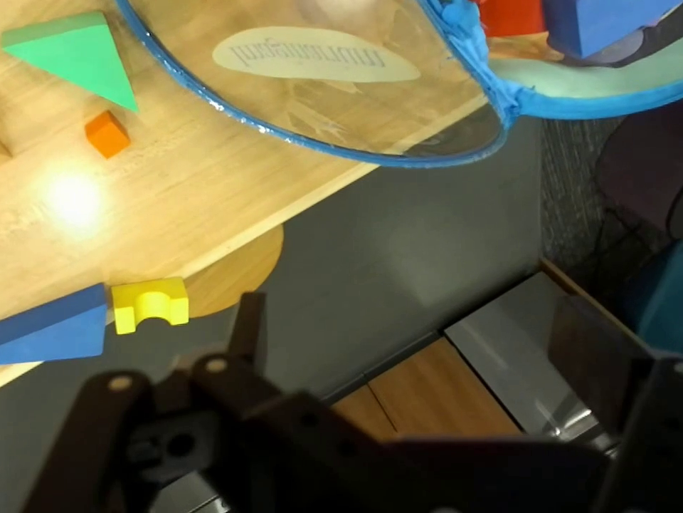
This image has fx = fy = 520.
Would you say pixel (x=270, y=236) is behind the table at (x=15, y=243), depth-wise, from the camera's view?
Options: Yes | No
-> Yes
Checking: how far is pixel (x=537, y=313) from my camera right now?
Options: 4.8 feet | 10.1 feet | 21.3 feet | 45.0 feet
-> 10.1 feet
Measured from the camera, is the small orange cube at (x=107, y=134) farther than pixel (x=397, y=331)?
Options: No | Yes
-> No
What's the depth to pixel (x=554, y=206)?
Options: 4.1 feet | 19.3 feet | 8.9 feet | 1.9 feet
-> 8.9 feet
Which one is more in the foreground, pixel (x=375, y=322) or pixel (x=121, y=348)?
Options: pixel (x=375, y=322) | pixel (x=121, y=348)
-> pixel (x=121, y=348)
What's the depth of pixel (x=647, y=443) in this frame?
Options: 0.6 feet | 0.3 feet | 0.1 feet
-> 0.3 feet
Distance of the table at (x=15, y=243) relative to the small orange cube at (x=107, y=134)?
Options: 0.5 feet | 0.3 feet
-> 0.5 feet
